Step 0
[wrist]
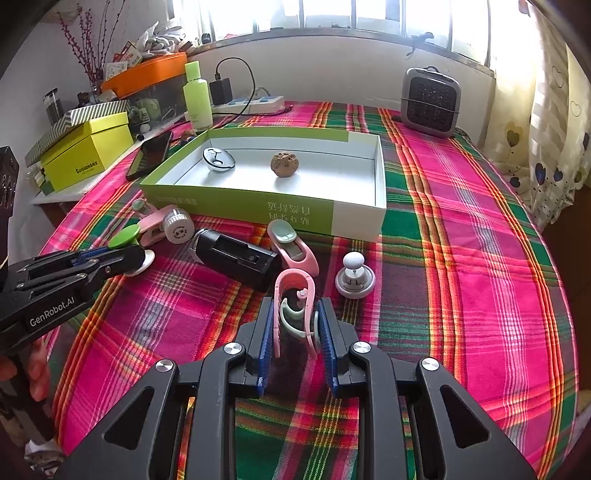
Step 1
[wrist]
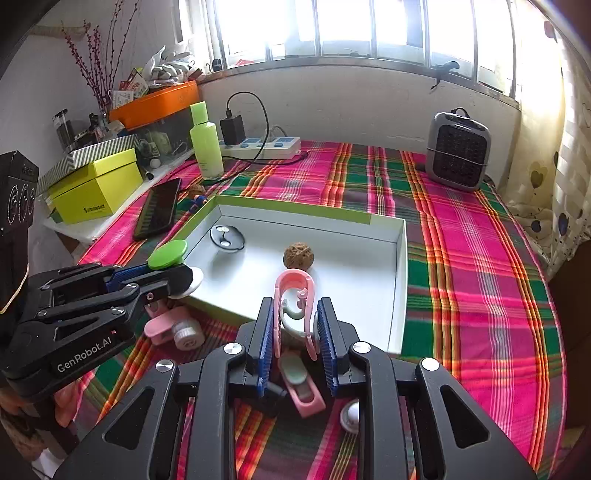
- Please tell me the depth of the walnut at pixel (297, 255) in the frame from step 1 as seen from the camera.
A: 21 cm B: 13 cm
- A: 21 cm
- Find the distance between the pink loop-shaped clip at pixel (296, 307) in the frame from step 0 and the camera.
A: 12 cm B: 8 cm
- A: 12 cm
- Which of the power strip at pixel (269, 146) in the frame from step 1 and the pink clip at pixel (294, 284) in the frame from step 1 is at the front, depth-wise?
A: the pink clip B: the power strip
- A: the pink clip
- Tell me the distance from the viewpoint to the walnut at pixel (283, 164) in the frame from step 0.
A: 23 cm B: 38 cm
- A: 23 cm
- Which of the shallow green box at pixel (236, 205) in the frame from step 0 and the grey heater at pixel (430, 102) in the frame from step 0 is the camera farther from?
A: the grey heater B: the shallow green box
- A: the grey heater
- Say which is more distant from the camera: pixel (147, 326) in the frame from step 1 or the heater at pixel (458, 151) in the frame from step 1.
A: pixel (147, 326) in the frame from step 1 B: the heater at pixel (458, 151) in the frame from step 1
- B: the heater at pixel (458, 151) in the frame from step 1
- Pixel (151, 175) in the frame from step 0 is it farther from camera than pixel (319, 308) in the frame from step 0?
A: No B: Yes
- B: Yes
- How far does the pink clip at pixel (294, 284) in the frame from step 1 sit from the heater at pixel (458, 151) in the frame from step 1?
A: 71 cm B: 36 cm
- B: 36 cm
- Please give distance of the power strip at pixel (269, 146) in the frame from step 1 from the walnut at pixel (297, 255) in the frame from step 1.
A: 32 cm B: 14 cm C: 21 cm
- A: 32 cm
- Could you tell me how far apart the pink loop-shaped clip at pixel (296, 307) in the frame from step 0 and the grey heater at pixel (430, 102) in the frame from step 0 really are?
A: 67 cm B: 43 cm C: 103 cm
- B: 43 cm
